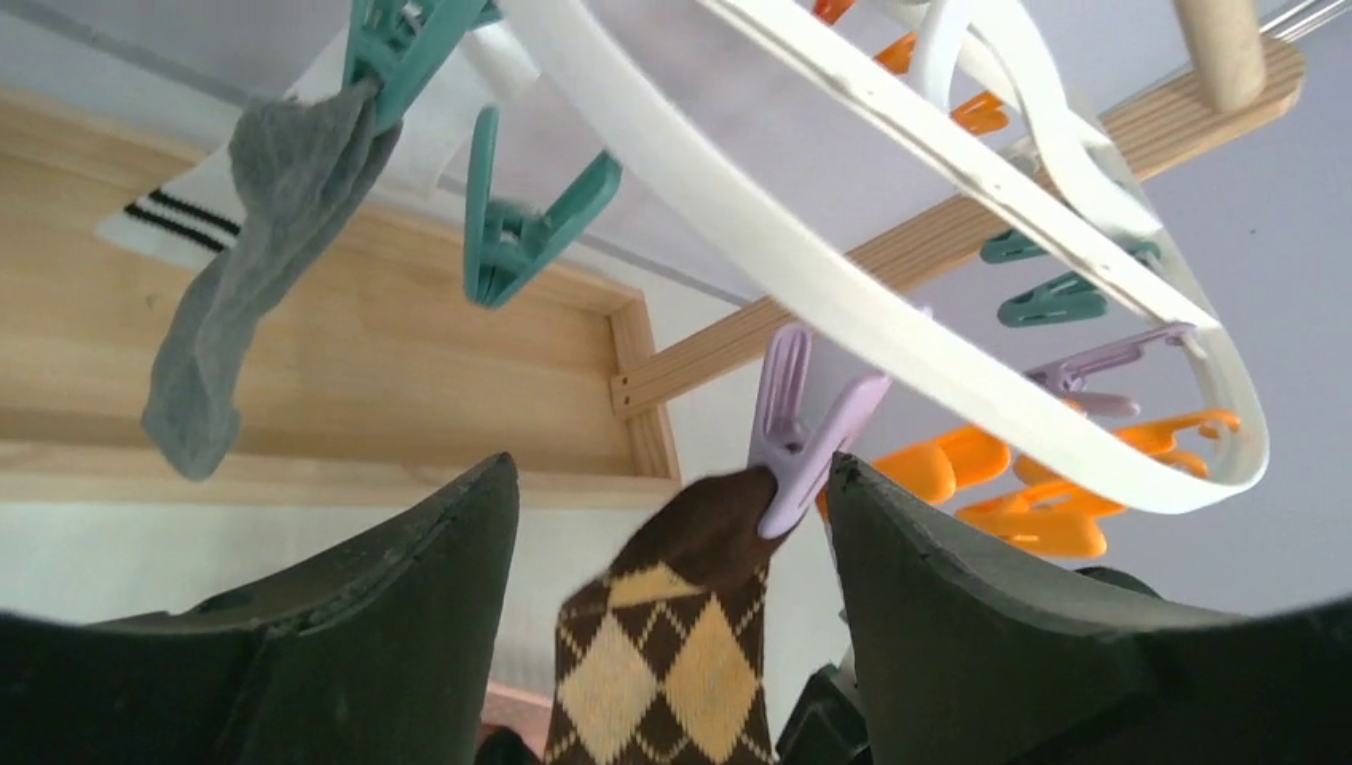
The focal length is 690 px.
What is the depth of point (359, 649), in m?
0.074
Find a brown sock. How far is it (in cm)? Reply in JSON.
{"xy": [659, 630], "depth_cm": 23.1}
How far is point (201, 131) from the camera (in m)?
0.530
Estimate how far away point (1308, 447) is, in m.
0.653
